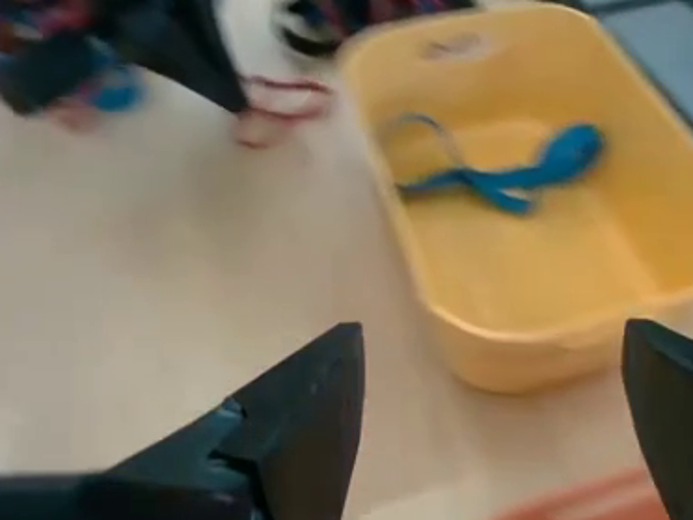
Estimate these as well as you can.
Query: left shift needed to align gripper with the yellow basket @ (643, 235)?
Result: No
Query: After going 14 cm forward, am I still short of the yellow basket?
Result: Yes
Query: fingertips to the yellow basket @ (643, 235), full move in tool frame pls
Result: Right 10.6 cm, down 5.2 cm, forward 21.4 cm
